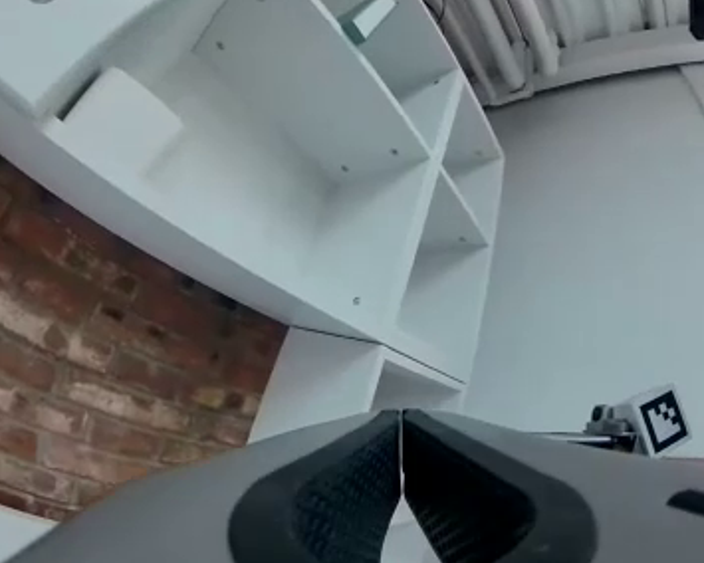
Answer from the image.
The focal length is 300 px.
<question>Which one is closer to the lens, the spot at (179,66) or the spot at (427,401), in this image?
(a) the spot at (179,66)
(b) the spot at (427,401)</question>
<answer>a</answer>
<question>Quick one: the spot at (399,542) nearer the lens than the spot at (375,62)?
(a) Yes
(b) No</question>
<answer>a</answer>
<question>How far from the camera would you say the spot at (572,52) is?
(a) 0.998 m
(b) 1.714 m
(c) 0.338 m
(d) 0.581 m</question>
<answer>a</answer>
